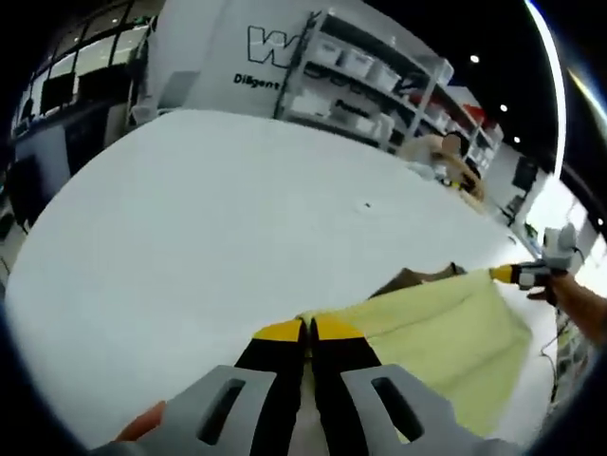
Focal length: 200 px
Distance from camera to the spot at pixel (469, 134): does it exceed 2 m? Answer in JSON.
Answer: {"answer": true}
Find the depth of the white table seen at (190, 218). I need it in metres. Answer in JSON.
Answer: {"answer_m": 0.17}
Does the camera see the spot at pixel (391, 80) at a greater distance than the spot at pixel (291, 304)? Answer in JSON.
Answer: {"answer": true}
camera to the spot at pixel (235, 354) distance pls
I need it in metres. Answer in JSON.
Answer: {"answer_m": 0.10}
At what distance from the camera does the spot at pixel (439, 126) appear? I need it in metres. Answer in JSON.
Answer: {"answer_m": 2.13}
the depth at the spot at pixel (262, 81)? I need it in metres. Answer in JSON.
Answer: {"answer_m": 1.79}
